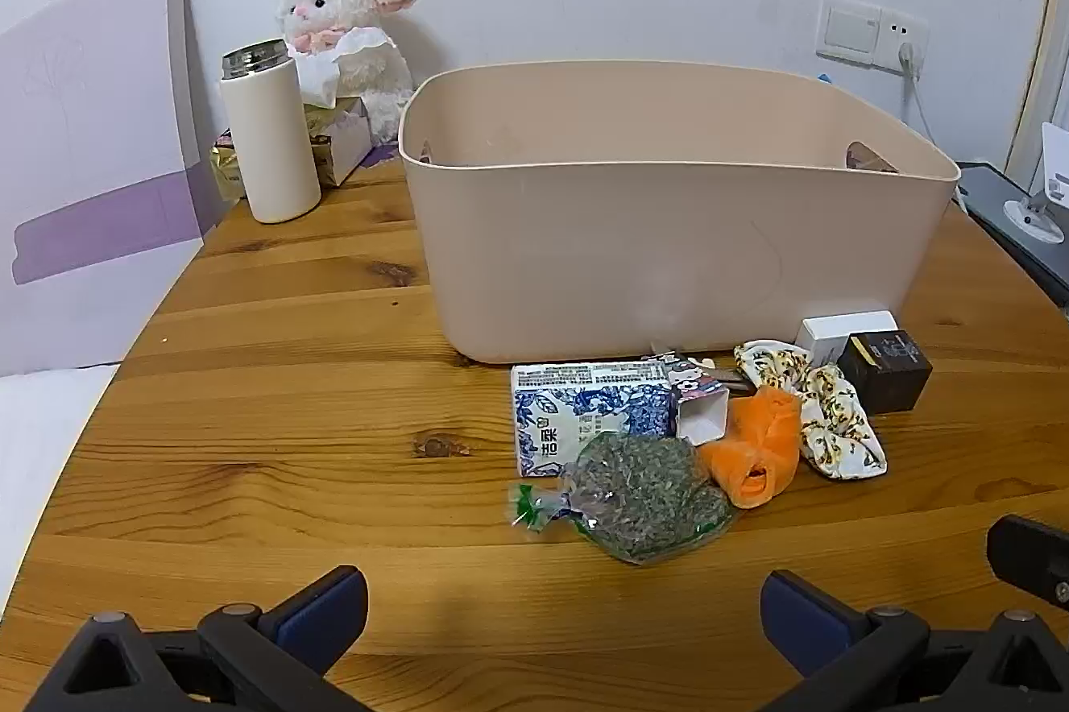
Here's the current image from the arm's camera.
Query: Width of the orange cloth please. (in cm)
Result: Approx. 3.7 centimeters
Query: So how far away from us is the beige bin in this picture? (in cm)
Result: Approx. 23.4 centimeters
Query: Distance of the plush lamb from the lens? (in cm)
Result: Approx. 45.4 centimeters
